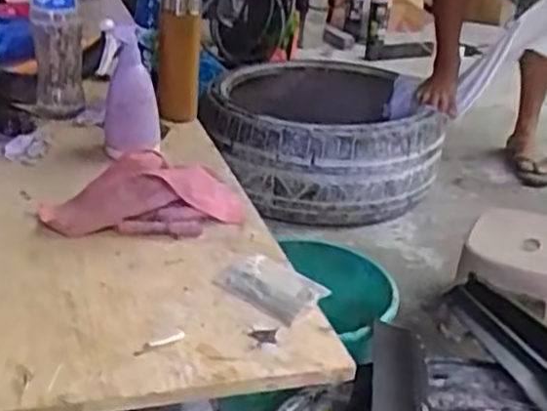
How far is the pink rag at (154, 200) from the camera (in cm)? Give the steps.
Edges: (38, 209), (244, 211)
Real size: about 26.6 cm
Apparent size = sqrt((244 - 38)^2 + (211 - 209)^2) = 206 px
Focal length: about 720 px
Depth = focal length * real size / apparent size = 720 * 26.6 / 206 = 93.0 cm
